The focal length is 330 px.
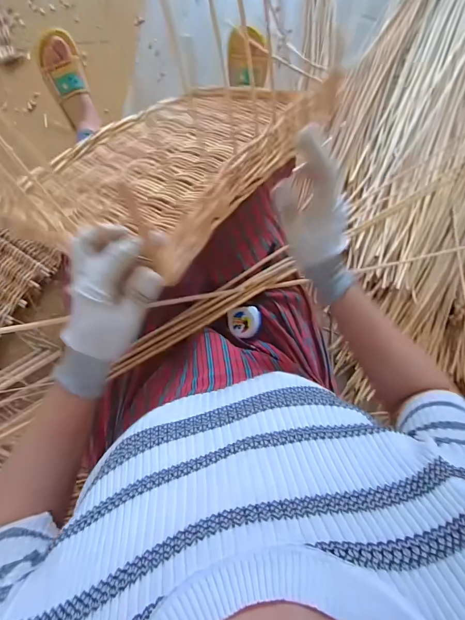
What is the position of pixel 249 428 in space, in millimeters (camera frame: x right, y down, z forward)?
(14, 98, 273)

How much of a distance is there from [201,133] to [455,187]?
0.777m

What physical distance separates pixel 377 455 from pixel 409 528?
0.055 metres

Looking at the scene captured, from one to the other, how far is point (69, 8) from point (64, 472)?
117.1 cm

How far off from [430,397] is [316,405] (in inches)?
6.68

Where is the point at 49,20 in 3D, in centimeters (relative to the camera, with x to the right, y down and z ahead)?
(-49.6, -78.5, 89.3)

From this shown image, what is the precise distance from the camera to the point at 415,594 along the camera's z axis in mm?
165

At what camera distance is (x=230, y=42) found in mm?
780

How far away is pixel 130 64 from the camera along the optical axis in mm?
912

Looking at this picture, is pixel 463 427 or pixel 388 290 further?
pixel 388 290

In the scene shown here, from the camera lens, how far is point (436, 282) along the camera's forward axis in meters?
0.946

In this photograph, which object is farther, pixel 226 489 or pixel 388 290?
pixel 388 290

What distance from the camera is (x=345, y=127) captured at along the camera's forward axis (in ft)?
3.152

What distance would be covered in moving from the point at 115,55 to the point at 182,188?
2.331ft

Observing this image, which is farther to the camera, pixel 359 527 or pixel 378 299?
pixel 378 299

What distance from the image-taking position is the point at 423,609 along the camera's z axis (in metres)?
0.160

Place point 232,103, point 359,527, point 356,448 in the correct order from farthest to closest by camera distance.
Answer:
point 232,103 > point 356,448 > point 359,527

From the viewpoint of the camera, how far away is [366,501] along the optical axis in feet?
0.686

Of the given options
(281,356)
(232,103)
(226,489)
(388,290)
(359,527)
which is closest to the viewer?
(359,527)

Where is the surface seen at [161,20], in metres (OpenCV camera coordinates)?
(-0.199, -0.810, 0.921)

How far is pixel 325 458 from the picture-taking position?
0.242 metres

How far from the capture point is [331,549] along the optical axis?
0.182 m

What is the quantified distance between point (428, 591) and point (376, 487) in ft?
0.189
